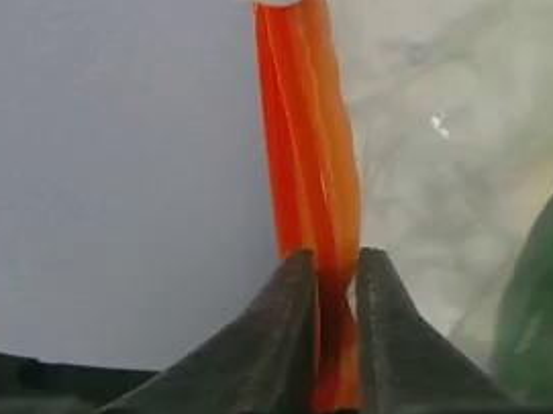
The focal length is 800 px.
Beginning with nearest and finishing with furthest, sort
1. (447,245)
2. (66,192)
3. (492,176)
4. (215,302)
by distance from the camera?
(492,176), (447,245), (66,192), (215,302)

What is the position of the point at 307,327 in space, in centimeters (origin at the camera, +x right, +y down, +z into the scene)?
(0.5, 1.9, 12.6)

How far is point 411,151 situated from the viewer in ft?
1.686

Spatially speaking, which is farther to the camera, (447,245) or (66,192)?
(66,192)

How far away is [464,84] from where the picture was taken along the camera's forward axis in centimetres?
46.4

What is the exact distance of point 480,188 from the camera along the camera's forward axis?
1.496 ft

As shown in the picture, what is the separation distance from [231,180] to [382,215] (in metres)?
0.162

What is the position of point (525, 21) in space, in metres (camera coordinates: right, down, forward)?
(0.134, -0.100, 0.415)

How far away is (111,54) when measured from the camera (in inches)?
23.73

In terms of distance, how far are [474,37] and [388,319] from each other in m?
0.377

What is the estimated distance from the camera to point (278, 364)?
97 millimetres

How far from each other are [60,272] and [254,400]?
0.560 m

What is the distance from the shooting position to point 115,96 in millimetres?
611

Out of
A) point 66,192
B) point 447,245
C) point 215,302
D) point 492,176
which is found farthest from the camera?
point 215,302

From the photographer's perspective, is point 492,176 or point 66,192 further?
point 66,192

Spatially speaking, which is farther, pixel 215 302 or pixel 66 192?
pixel 215 302

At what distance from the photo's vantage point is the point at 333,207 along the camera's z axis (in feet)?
0.443

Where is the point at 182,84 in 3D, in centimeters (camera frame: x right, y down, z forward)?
(-7.2, -9.6, 63.1)

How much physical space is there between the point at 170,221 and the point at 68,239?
0.256 ft

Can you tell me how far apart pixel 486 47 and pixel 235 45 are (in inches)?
9.93

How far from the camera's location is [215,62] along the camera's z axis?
63.8 cm

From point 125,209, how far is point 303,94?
1.688 feet

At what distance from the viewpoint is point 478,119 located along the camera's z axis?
0.455m
